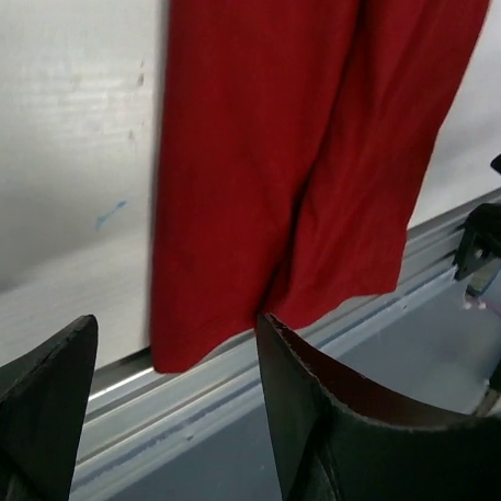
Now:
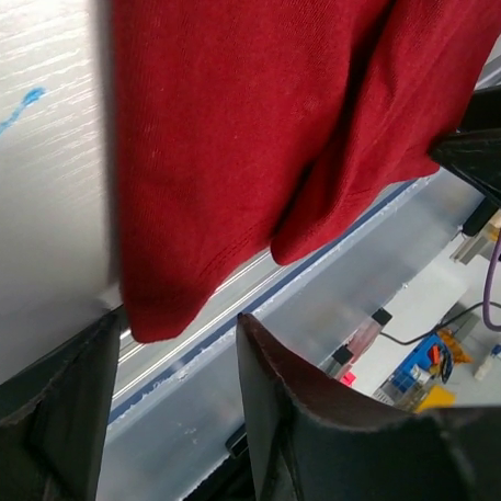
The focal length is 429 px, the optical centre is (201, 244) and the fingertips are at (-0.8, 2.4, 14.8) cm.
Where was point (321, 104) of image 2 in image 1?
[276, 229]
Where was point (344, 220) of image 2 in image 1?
[309, 313]
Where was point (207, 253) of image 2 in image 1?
[206, 313]
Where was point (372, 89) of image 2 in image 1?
[304, 219]
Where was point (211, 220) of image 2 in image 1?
[207, 290]
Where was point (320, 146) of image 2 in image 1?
[281, 255]
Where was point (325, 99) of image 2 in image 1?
[274, 223]
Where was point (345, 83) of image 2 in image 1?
[287, 216]
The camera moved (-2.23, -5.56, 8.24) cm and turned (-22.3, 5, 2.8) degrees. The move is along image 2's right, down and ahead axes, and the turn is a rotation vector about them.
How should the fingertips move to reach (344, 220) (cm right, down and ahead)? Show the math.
Same point in image 1: (309, 313)
Lens distortion: small
Corrected for the turn = (309, 313) rotated by (22.3, -5, -2.8) degrees = (270, 139)
Shift in y = 139 - 220 = -81 px
Pixels from centre = 139 - 244 = -105 px
Depth = (focal length * move down - pixels from centre * move ahead) / shift = (429 * (-5.56) - (-105) * 8.24) / (-81) = (-2385.24 - (-865.2)) / (-81) = -1520.04 / (-81) = 18.8 cm
Right of the camera = (x - centre x) * depth / focal length = (344 - 201) * 18.8 / 429 = 6.3 cm
Down from the camera = (y - centre y) * depth / focal length = (220 - 244) * 18.8 / 429 = -1.1 cm
Offset = (right, down, depth) - fingertips = (6.3, -1.1, 18.8) - (-0.8, 2.4, 14.8) = (7.1, -3.5, 4.0) cm
Would closing now pinch that exact spot? no
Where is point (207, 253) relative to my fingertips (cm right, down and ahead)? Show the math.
Same point in image 1: (206, 313)
Lens distortion: small
Corrected for the turn = (206, 313) rotated by (22.3, -5, -2.8) degrees = (167, 144)
Shift in y = 144 - 253 = -109 px
Pixels from centre = 144 - 244 = -100 px
Depth = (focal length * move down - pixels from centre * move ahead) / shift = (429 * (-5.56) - (-100) * 8.24) / (-109) = (-2385.24 - (-824)) / (-109) = -1561.24 / (-109) = 14.3 cm
Right of the camera = (x - centre x) * depth / focal length = (207 - 201) * 14.3 / 429 = 0.2 cm
Down from the camera = (y - centre y) * depth / focal length = (253 - 244) * 14.3 / 429 = 0.3 cm
Offset = (right, down, depth) - fingertips = (0.2, 0.3, 14.3) - (-0.8, 2.4, 14.8) = (1.0, -2.1, -0.5) cm
Would closing now pinch that exact spot? maybe
